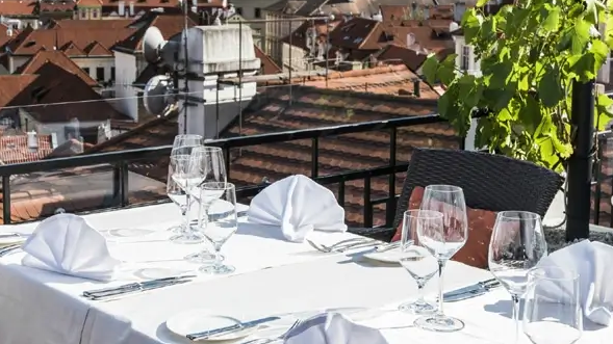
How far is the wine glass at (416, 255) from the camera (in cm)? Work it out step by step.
Edge pixels: (419, 210), (418, 315)
Physical span across the view ≈ 17.5 cm
Apparent span = √((419 - 418)² + (315 - 210)²) = 105 px
Focal length ≈ 1070 px
Distance from the camera = focal length × physical span / apparent span = 1070 × 17.5 / 105 = 178.3 cm
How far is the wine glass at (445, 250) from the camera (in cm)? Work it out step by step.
Edge pixels: (445, 184), (441, 331)
Physical span across the view ≈ 24.4 cm
Apparent span = √((445 - 441)² + (331 - 184)²) = 147 px
Distance from the camera = focal length × physical span / apparent span = 1070 × 24.4 / 147 = 177.6 cm
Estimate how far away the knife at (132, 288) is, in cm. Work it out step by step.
Edge pixels: (83, 297), (196, 276)
Physical span across the view ≈ 22.4 cm
Apparent span = √((196 - 83)² + (297 - 276)²) = 115 px
Distance from the camera = focal length × physical span / apparent span = 1070 × 22.4 / 115 = 208.4 cm
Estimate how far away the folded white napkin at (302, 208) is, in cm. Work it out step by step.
Edge pixels: (246, 212), (344, 212)
Physical span across the view ≈ 24.0 cm
Apparent span = 344 - 246 = 98 px
Distance from the camera = focal length × physical span / apparent span = 1070 × 24.0 / 98 = 262.0 cm
